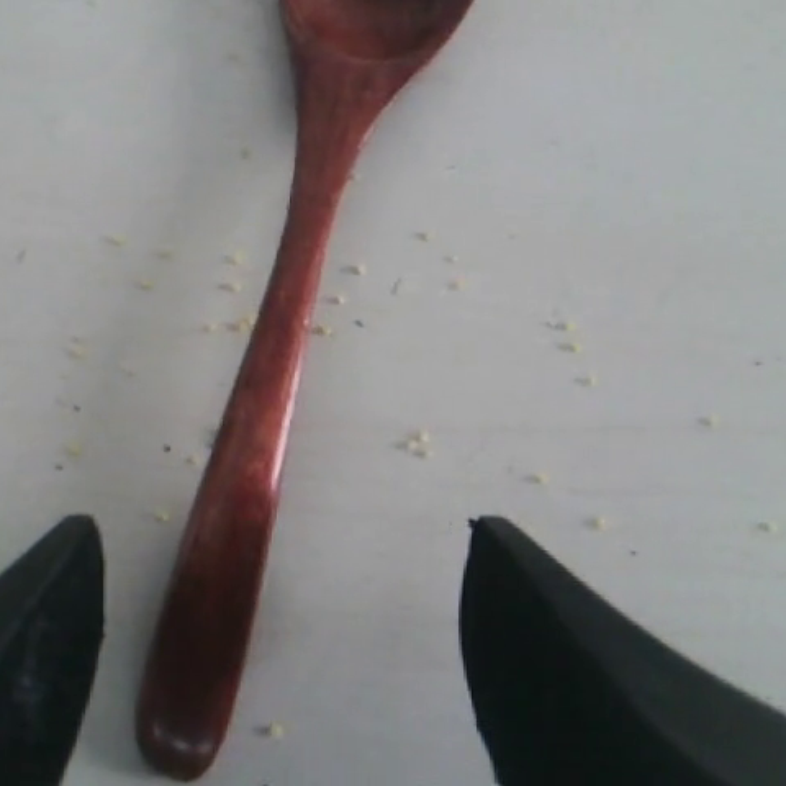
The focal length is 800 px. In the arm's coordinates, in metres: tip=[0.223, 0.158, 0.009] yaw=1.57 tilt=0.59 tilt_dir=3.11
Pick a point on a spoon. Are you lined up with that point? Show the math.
Spoon: pixel (354, 49)
Going straight down, the gripper lands at: (280, 569)
Offset right in the picture ≈ 0.013 m
Offset up in the picture ≈ 0.104 m
Picture right, in the arm's axes = (cos(yaw), sin(yaw)) = (cos(1.57), sin(1.57)) = (0.001, 1.000)
Picture up, in the arm's axes = (-sin(yaw), cos(yaw)) = (-1.000, 0.001)
Move = offset right × picture right + offset up × picture up = 0.013 × (0.001, 1.000) + 0.104 × (-1.000, 0.001) = (-0.104, 0.013) m
Goal = tip + move = (0.223, 0.158) + (-0.104, 0.013) = (0.119, 0.171) m
Length of the move = √((-0.104)² + 0.013²) = 0.105 m
Lined up (within 0.02 m)? 0.105 ≥ 0.02, so no
